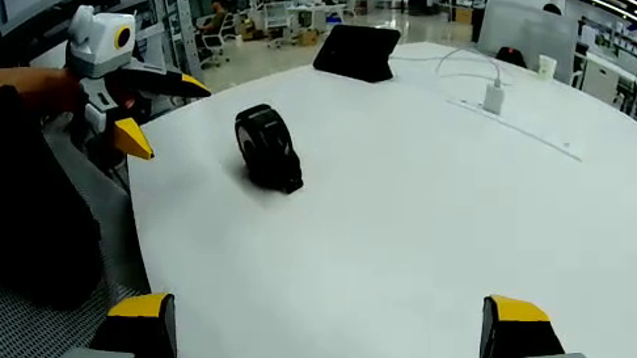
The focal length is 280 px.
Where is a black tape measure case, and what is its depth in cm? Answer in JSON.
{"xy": [264, 137], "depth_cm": 29.6}
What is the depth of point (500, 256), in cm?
22.1
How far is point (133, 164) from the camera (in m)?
0.40
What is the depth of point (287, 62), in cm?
330.7
